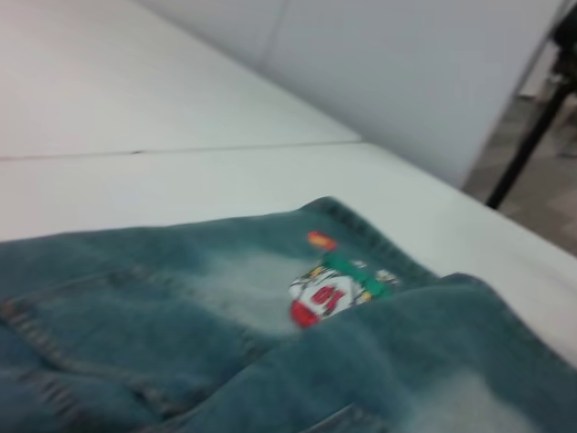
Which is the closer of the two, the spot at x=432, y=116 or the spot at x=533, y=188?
the spot at x=432, y=116
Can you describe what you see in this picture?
A blue denim garment with a colorful patch or print on it lies on a white surface, with a blurry floor and a dark pole-like object in the background at the right.
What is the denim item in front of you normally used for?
It is normally worn as clothing.
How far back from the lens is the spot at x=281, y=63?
112.6 centimetres
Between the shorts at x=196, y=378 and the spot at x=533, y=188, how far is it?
339.1 centimetres
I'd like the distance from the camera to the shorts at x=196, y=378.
36.4 centimetres
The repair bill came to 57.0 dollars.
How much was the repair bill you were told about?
The repair bill was 57.0 dollars.
